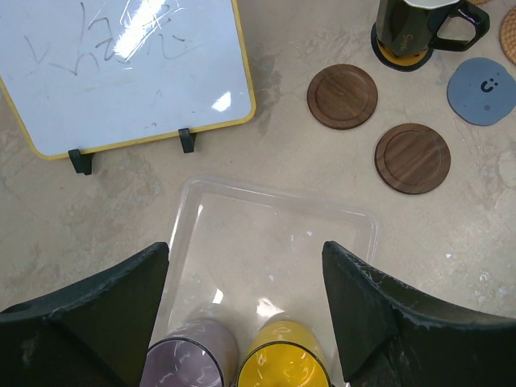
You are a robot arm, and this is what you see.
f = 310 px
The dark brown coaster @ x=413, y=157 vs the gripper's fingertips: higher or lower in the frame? Higher.
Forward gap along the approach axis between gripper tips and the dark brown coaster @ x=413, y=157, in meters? 0.211 m.
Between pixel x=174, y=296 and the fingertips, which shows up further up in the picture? The fingertips.
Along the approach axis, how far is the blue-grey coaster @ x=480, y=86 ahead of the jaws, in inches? 11.2 in.
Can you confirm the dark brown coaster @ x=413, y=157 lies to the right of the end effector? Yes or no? Yes.
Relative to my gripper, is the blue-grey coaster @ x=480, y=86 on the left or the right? Right.
